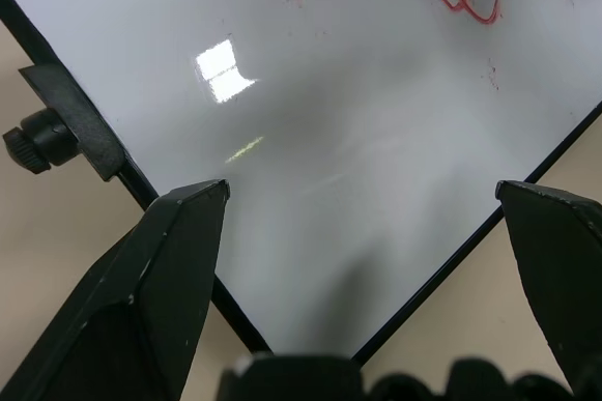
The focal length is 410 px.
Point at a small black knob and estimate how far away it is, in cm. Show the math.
Position in the image: (45, 142)
Edges: (24, 119), (55, 165)
Apparent span = √((55 - 24)² + (165 - 119)²) = 55 px
True span ≈ 1.2 cm
Depth = focal length × true span / apparent span = 410 × 1.2 / 55 = 8.9 cm
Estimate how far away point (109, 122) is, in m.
0.103
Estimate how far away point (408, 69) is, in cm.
14.8
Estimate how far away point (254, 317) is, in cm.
11.6
